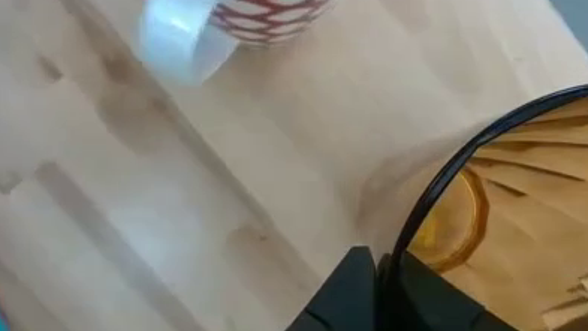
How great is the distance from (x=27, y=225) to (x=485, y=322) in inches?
15.02

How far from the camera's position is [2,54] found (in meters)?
0.386

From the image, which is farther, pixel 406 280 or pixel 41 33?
pixel 41 33

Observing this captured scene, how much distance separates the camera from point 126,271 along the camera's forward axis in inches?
14.95

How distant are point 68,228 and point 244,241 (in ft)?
0.427

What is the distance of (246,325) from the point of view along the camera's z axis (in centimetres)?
38.3

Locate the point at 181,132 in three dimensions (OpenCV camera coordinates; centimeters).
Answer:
(-8.6, -2.5, 39.2)

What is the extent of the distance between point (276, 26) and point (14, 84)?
0.276 metres

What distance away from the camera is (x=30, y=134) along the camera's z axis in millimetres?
383

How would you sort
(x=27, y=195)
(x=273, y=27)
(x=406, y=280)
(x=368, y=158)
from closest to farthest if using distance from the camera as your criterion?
(x=406, y=280) < (x=273, y=27) < (x=368, y=158) < (x=27, y=195)

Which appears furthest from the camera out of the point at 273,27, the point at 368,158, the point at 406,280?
the point at 368,158

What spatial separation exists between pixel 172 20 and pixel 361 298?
11.0 cm

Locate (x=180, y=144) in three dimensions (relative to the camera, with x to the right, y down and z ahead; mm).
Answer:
(-87, -16, 391)

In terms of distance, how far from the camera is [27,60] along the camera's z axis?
0.387 metres

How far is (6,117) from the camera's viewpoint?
38.2 cm

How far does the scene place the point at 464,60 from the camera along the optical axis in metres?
0.261

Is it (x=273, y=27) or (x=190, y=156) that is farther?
(x=190, y=156)

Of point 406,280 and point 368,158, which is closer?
point 406,280

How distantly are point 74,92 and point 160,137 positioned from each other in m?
0.071

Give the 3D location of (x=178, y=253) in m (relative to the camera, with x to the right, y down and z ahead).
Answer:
(-0.088, 0.068, 0.384)

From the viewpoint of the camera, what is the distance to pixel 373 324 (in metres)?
0.071

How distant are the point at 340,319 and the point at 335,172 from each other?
0.182 metres

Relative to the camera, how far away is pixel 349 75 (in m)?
0.256
